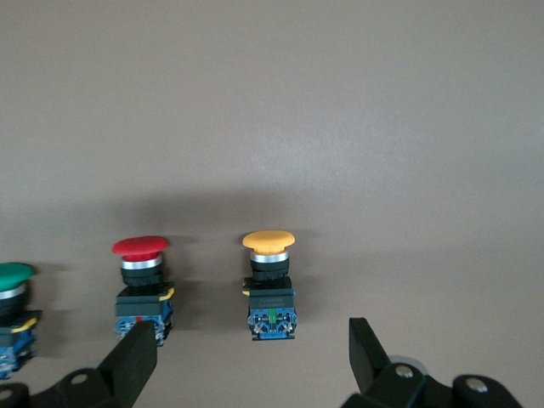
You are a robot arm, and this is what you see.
straight-line distance the spot at pixel column 141, row 121 to the spot at pixel column 220, row 98 (cm) ... 6.5
measured distance the red button at column 141, row 286 to the yellow button at column 271, row 286 (cm) ... 9.8
the spot at pixel column 46, row 177 to the spot at pixel column 332, row 297 dist (cm) ... 25.1
camera range to the red button at column 141, row 286 (cm) ... 24.8
distance between the spot at pixel column 333, row 26 and the spot at pixel column 330, row 184 (cm) ... 12.4
the yellow button at column 271, row 286 depth (from camera) (cm) ... 24.8
depth to the spot at pixel column 333, row 26 (cm) ... 25.8
